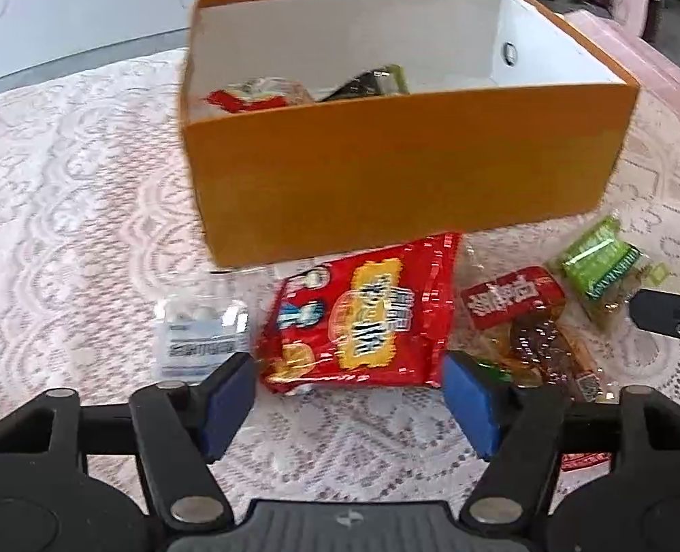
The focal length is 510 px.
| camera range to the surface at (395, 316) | 24.0 centimetres |
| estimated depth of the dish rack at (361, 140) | No dish rack in view |
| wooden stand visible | No |
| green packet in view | Yes |
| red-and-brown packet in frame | Yes |
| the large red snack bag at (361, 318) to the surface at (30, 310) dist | 23.3 centimetres |
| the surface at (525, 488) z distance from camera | 6.6 centimetres |
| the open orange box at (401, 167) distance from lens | 28.9 centimetres |
